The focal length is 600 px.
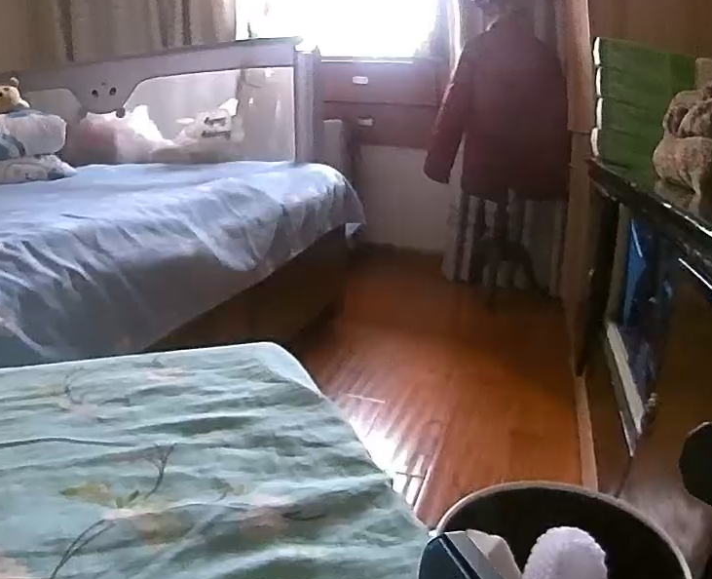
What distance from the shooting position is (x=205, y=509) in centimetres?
32.9

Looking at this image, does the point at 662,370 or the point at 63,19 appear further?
the point at 63,19

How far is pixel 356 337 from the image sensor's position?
6.382ft

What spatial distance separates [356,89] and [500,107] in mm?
855

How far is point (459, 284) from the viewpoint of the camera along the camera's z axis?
2647mm

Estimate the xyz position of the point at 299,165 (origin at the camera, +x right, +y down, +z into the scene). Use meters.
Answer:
(-0.172, -0.406, 1.950)

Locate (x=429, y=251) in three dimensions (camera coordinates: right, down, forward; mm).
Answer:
(354, -180, 2868)

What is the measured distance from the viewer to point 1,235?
772 millimetres

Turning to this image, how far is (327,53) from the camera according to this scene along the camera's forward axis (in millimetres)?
2868

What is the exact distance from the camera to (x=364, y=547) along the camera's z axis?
0.32 meters

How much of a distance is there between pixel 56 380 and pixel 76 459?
133mm

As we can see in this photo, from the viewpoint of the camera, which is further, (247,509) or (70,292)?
(70,292)

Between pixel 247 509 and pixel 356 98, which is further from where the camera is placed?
pixel 356 98

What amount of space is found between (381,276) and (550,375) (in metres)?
1.04

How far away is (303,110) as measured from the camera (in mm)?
2085

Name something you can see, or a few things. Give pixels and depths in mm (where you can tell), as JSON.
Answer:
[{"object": "teal floral sheet", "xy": [41, 508], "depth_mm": 313}, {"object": "round dark trash bin", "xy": [653, 553], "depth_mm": 392}, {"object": "white foam mesh sleeve", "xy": [567, 572]}]

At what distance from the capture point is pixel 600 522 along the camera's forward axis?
435mm

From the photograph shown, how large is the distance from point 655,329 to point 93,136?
7.259ft
